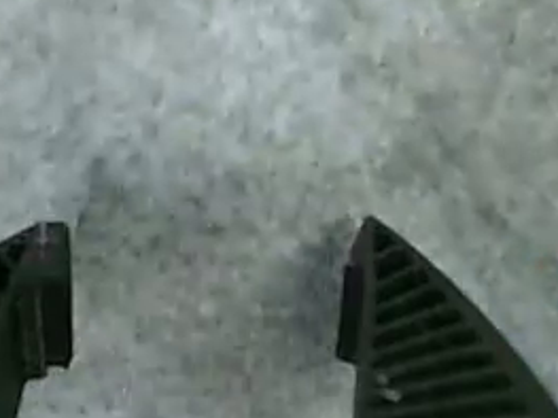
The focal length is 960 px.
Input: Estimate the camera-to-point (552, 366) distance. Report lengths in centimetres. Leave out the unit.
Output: 15.2
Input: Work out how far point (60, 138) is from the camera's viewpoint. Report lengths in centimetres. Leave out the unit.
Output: 12.2
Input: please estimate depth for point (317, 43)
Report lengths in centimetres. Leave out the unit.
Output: 12.3
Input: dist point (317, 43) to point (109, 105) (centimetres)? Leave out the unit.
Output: 2.7
